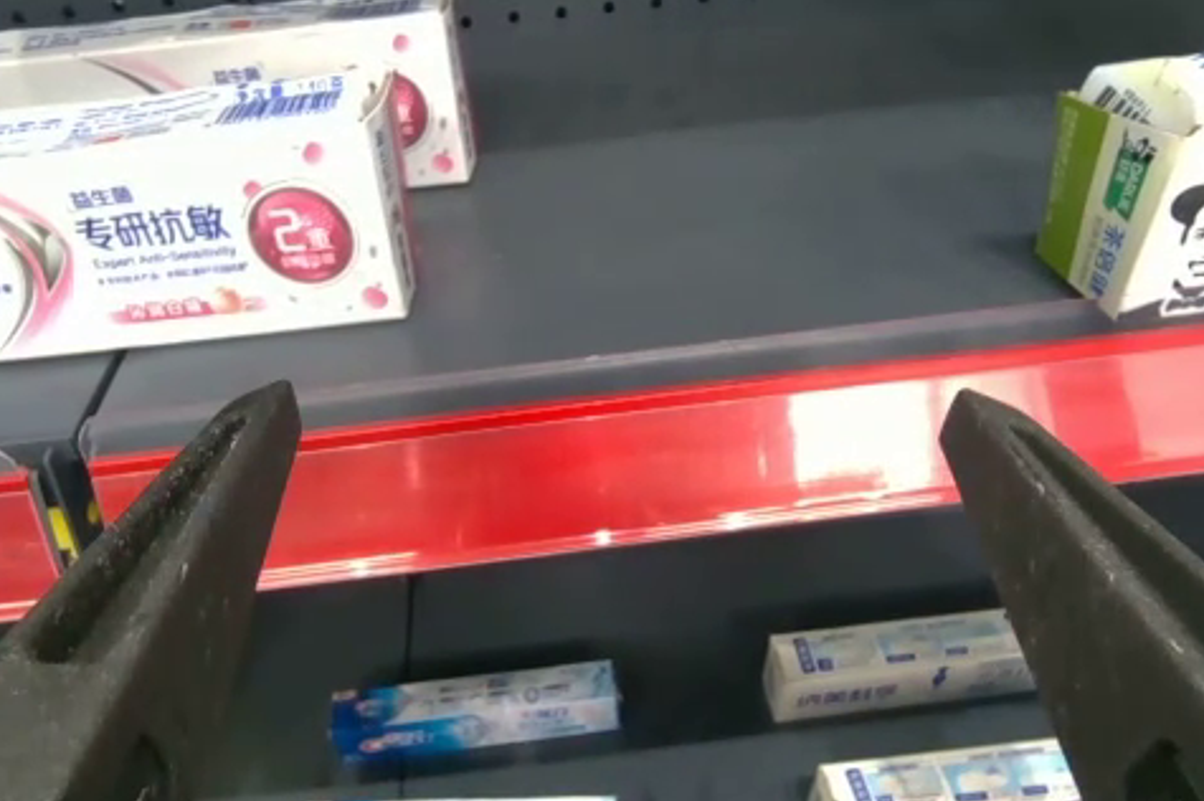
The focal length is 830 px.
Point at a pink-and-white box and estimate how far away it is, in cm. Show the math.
Pixel: (176, 219)
Edge pixels: (57, 106), (83, 351)
Size in the image = √((83 - 57)² + (351 - 106)²) = 246 px
True size ≈ 6.9 cm
Distance = focal length × true size / size in the image = 830 × 6.9 / 246 = 23.3 cm
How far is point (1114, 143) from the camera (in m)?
0.204
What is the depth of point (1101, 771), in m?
0.090
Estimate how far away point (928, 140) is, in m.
0.309
